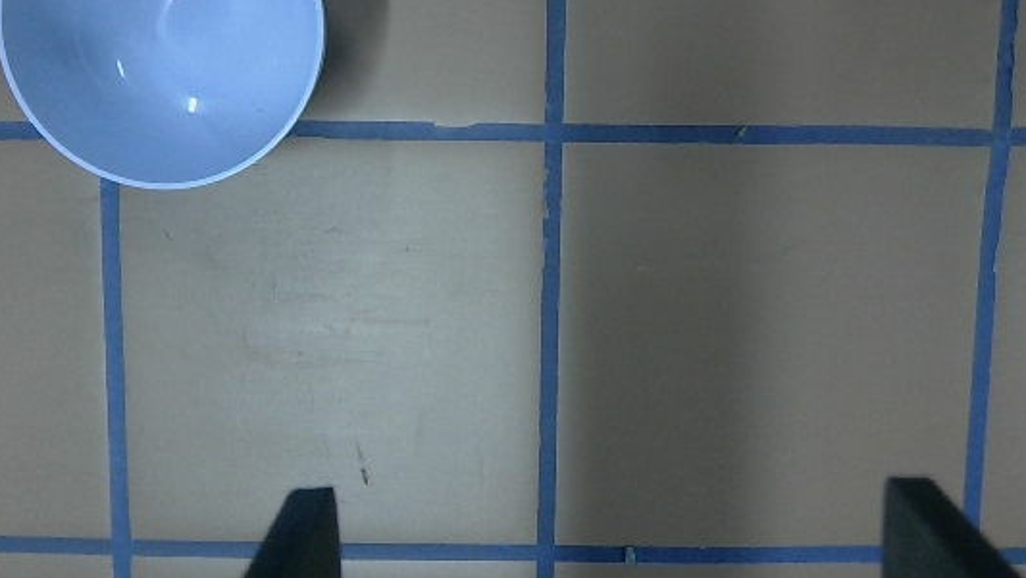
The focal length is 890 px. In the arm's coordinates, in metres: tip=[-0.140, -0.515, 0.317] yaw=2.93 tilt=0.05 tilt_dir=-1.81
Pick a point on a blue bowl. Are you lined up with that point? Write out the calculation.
Blue bowl: at (158, 6)
Spot straight below the gripper: (562, 249)
Gap right in the image ≈ -0.203 m
Gap up in the image ≈ 0.132 m
Image right, in the arm's axes = (cos(yaw), sin(yaw)) = (cos(2.93), sin(2.93)) = (-0.978, 0.210)
Image up, in the arm's axes = (-sin(yaw), cos(yaw)) = (-0.210, -0.978)
Move = gap right × image right + gap up × image up = -0.203 × (-0.978, 0.210) + 0.132 × (-0.210, -0.978) = (0.171, -0.172) m
Target = tip + move = (-0.140, -0.515) + (0.171, -0.172) = (0.031, -0.687) m
Distance to move = √(0.171² + (-0.172)²) = 0.243 m
Lined up (within 0.02 m)? 0.243 ≥ 0.02, so no
